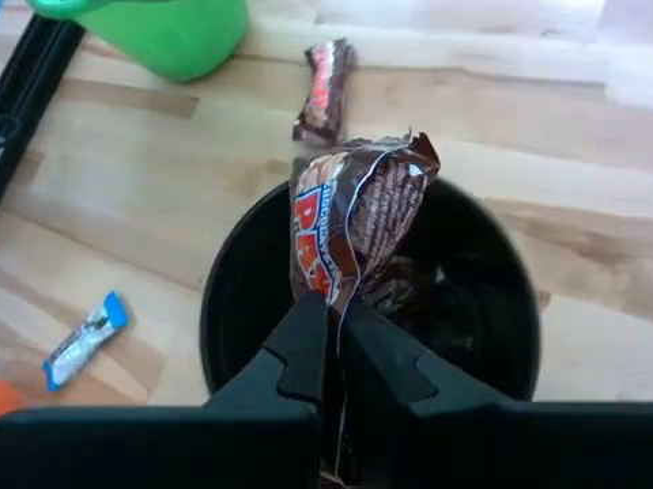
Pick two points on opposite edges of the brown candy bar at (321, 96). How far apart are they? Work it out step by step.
True size ≈ 8.5 cm
Opposite edges: (315, 144), (330, 41)
Size in the image = √((330 − 315)² + (144 − 41)²) = 104 px
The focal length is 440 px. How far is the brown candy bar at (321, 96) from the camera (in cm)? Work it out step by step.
Distance = focal length × true size / size in the image = 440 × 8.5 / 104 = 36.0 cm
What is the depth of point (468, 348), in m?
0.25
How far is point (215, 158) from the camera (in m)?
0.39
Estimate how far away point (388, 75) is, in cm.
34.8
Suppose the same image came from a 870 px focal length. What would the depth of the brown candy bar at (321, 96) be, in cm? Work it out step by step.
Distance = focal length × true size / size in the image = 870 × 8.5 / 104 = 71.1 cm
